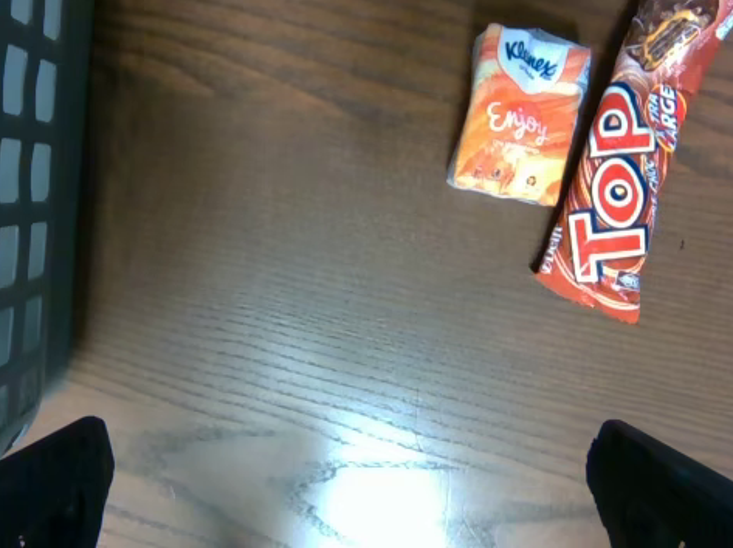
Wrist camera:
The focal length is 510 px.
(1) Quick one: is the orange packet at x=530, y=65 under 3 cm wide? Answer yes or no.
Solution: no
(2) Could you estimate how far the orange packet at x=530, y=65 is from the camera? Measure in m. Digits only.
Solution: 0.22
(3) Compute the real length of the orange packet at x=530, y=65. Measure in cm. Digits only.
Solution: 8
